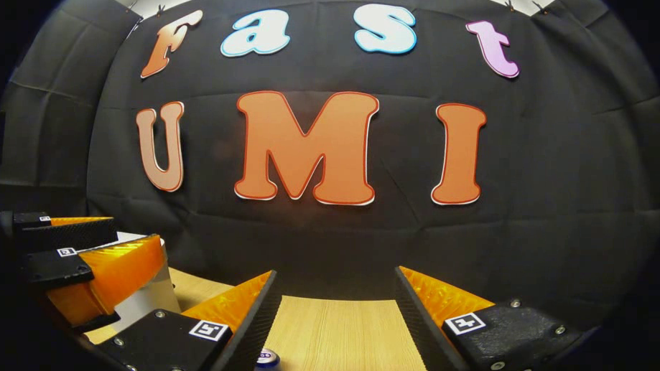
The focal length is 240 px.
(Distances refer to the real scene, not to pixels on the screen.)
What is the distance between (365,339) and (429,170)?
55.2cm

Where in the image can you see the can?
[268,365]

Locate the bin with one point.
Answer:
(154,297)

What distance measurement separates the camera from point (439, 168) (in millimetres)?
573

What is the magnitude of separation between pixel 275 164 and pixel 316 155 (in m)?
0.11

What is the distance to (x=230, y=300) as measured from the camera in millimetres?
105

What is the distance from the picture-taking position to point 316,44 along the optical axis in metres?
0.56

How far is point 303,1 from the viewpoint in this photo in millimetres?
551

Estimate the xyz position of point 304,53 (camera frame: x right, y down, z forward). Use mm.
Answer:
(-73, -433, 560)

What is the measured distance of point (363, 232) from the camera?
0.61m

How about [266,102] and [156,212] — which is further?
[156,212]

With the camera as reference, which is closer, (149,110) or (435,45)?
(435,45)

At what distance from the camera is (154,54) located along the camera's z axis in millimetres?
592

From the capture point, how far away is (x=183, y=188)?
1.999 feet

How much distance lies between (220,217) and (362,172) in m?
0.44

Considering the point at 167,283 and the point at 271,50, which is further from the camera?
the point at 271,50

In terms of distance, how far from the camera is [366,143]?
56.3 cm

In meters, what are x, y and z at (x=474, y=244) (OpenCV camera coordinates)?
(0.461, 0.223, 0.612)

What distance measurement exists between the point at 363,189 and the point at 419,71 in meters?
0.41
